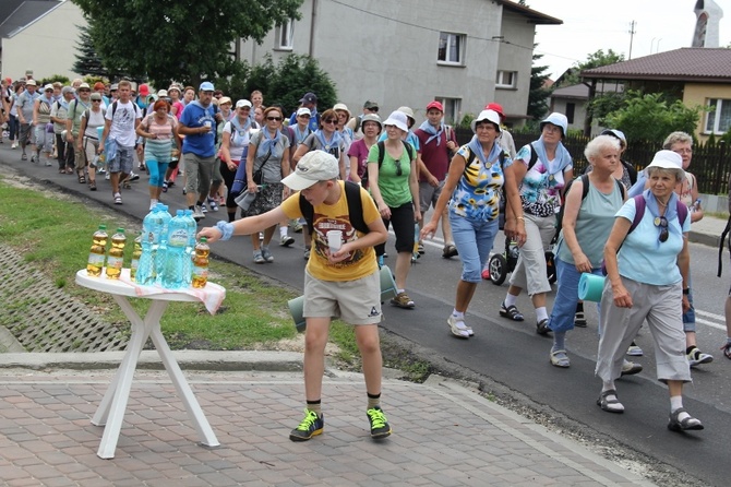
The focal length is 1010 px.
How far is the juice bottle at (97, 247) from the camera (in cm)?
569.9
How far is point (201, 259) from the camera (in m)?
5.633
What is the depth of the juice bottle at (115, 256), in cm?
565.6
